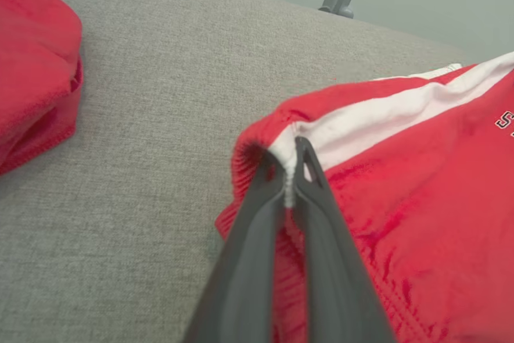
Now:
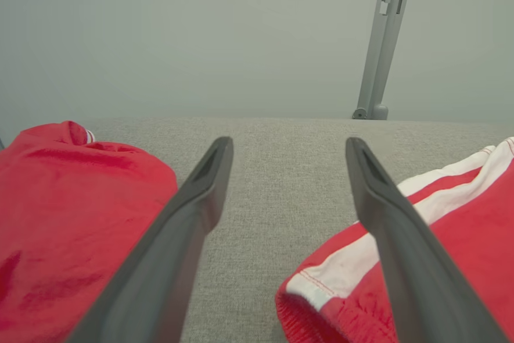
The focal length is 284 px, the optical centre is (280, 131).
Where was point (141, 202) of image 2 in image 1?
[14, 40]
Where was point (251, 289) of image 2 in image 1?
[175, 173]
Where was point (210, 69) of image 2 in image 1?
out of view
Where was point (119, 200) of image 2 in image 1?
out of view
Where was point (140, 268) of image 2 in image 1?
on the gripper
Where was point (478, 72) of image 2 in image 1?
out of view
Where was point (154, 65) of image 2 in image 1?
out of view
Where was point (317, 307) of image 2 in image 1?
moved
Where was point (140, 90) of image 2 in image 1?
out of view
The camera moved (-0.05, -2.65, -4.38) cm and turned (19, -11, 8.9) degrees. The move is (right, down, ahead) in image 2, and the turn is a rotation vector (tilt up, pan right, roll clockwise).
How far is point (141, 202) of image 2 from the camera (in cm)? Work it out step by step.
In image 1: (14, 40)
Lens distortion: too large to triangulate
Depth ≈ 18.9 cm
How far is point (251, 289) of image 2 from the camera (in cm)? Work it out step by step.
In image 1: (175, 173)
Lens distortion: small
Corrected for the turn = (175, 173) rotated by (-19, 11, -8.9) degrees = (241, 286)
Parallax in x = 241 - 251 = -10 px
Pixels from centre = 241 - 280 = -39 px
Depth = (focal length * move right - pixels from centre * move ahead) / parallax = (284 * (-0.05) - (-39) * (-4.38)) / (-10) = (-14.2 - 170.82) / (-10) = -185.02 / (-10) = 18.5 cm
